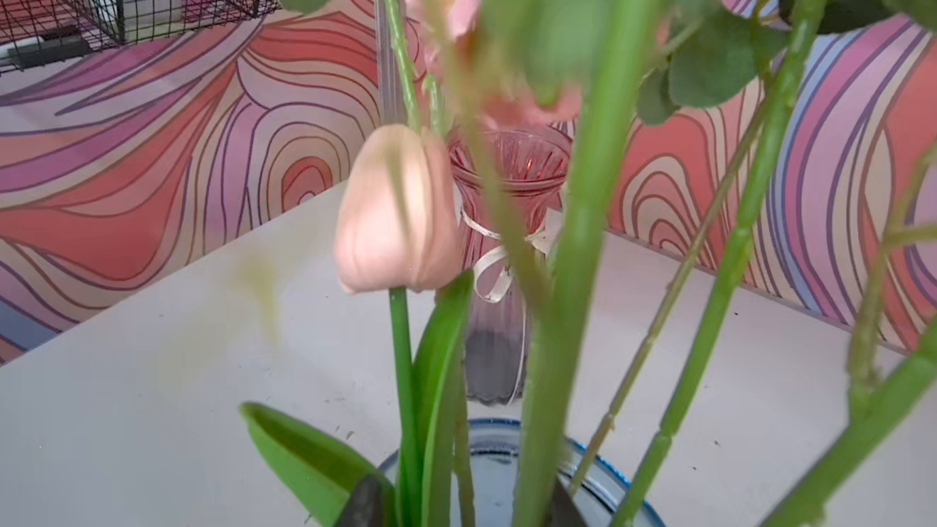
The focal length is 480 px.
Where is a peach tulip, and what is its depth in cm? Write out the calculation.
Location: (399, 245)
Opposite edges: (340, 210), (454, 205)
Apparent span = sqrt((454 - 340)^2 + (210 - 205)^2) = 114 px
Real span ≈ 3.0 cm
Depth = focal length * real span / apparent span = 480 * 3.0 / 114 = 12.6 cm
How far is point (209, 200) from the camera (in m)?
0.636
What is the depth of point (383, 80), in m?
0.807
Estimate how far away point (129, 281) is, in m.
0.585
